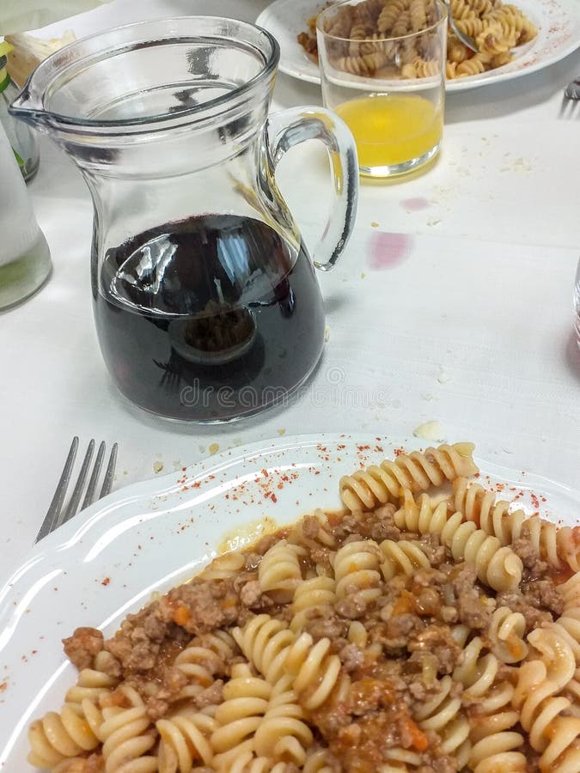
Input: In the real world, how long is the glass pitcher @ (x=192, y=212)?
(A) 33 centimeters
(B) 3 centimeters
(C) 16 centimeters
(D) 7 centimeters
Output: C
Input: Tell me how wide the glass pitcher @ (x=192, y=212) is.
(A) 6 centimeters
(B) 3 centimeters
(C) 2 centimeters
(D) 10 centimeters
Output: D
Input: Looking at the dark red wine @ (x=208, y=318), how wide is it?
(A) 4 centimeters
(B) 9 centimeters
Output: B
